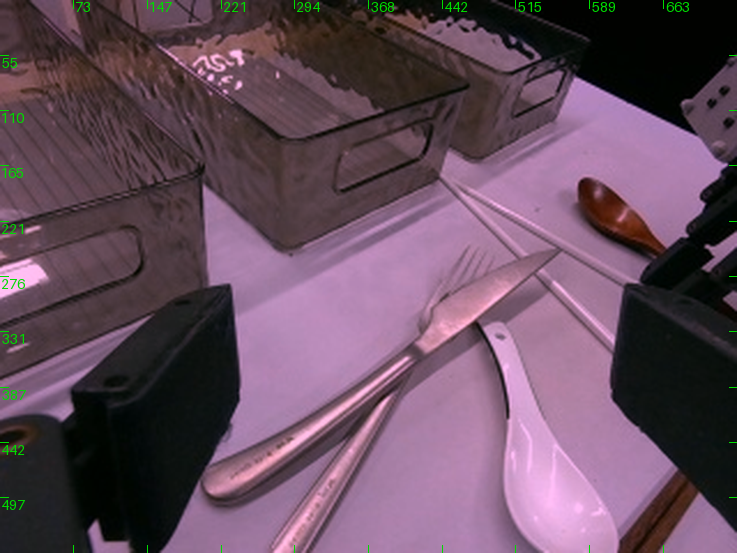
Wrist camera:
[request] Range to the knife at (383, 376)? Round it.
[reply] Around 9 in
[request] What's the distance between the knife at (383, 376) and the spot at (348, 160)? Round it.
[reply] Around 6 in
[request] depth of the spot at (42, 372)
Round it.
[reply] Around 9 in
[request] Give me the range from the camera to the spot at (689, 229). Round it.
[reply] Around 12 in
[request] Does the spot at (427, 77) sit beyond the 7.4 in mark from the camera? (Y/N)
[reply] Y
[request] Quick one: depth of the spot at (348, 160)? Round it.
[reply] Around 12 in
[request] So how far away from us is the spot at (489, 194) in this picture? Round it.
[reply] Around 15 in
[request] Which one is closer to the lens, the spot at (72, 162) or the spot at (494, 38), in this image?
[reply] The spot at (72, 162)
